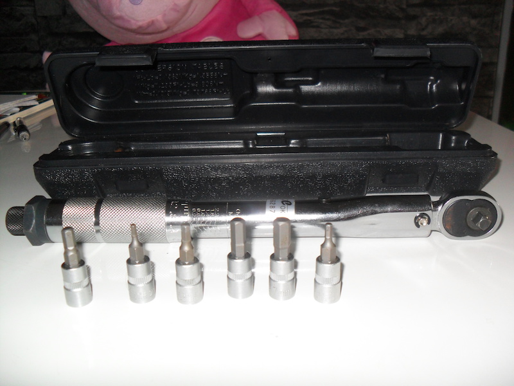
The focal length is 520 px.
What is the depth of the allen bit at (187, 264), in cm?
23.5
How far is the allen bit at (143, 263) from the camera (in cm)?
23.7
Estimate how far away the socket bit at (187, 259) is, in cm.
23.5
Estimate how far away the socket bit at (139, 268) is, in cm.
23.7
